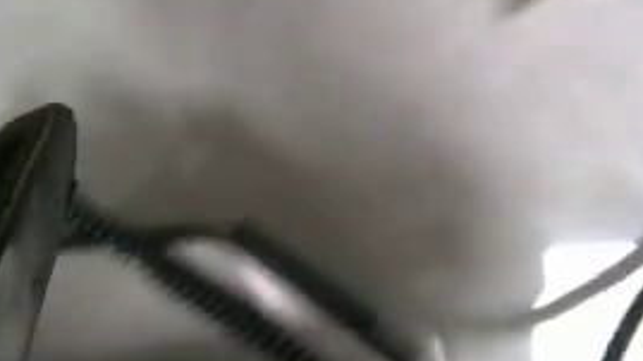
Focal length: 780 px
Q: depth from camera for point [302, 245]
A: about 76.4 cm
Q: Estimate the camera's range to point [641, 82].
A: about 70.1 cm
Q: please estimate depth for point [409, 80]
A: about 73.3 cm
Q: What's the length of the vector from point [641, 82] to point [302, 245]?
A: about 35.1 cm
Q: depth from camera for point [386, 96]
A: about 73.6 cm
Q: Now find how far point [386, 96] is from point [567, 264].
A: about 23.3 cm
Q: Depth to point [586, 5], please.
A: about 69.8 cm
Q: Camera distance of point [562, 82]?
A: about 71.1 cm
